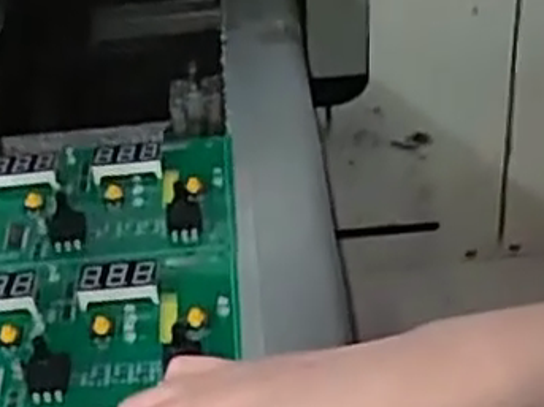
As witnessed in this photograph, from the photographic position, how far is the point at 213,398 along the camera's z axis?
1.056ft

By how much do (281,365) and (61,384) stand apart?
0.14 metres

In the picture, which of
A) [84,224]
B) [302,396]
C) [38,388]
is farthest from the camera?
[84,224]

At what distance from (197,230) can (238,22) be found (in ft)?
0.65

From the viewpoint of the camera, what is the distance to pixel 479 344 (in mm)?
339

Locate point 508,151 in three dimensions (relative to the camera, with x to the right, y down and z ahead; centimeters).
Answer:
(17.0, -3.8, 75.5)

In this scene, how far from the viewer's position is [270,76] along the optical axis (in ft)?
2.11

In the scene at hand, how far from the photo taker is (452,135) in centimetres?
73.6

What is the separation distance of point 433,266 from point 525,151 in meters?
0.12

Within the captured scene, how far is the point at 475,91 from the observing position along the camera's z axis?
2.356ft

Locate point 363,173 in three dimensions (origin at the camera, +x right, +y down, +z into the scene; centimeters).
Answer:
(6.7, -2.2, 75.5)

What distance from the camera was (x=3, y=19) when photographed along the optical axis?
0.72 m

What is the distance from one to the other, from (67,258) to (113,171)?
0.07 metres

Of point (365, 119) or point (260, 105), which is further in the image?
point (365, 119)

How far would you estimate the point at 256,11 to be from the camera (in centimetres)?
67.2

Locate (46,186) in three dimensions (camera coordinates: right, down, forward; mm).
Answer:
(-123, -10, 559)

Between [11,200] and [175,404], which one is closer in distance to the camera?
[175,404]

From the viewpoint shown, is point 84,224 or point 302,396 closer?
point 302,396

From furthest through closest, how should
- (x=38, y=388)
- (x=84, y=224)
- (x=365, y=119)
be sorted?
1. (x=365, y=119)
2. (x=84, y=224)
3. (x=38, y=388)

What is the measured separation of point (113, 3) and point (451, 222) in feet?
1.35

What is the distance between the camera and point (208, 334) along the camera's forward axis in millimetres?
474

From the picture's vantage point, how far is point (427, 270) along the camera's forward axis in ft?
2.68
